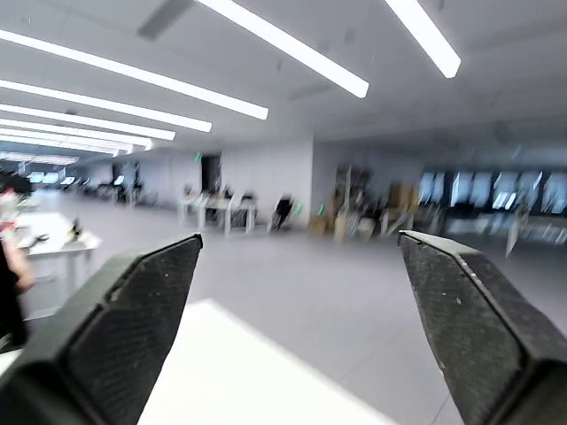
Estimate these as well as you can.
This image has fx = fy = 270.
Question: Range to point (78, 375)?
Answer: ~4.8 centimeters

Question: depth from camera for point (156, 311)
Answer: ~7.1 centimeters

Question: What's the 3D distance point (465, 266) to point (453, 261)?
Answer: ~0.4 centimeters

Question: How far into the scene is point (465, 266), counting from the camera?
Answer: ~6.5 centimeters

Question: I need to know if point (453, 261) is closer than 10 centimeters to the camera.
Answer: yep

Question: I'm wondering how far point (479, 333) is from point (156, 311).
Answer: ~7.7 centimeters

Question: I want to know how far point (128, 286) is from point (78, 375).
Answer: ~1.9 centimeters

